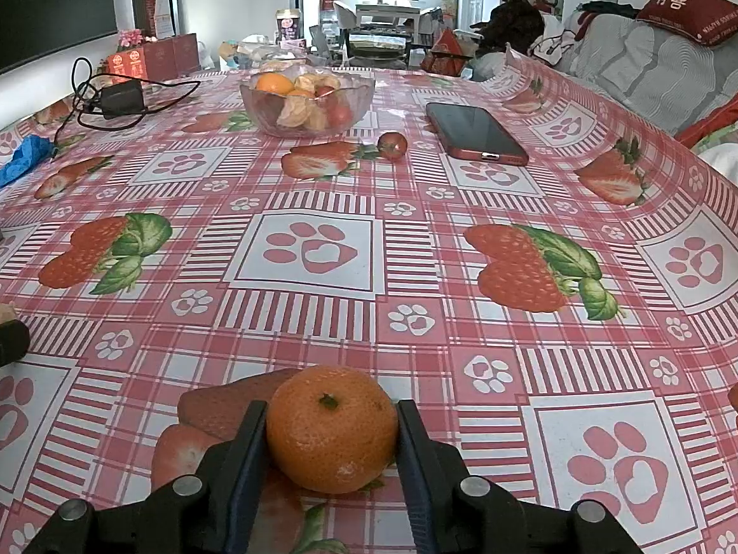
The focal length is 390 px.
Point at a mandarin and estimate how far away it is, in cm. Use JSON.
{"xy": [330, 420], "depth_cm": 9.7}
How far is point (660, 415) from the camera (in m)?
0.120
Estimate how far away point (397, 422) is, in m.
0.103
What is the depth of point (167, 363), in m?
0.145
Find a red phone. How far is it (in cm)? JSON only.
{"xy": [468, 133], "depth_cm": 32.5}
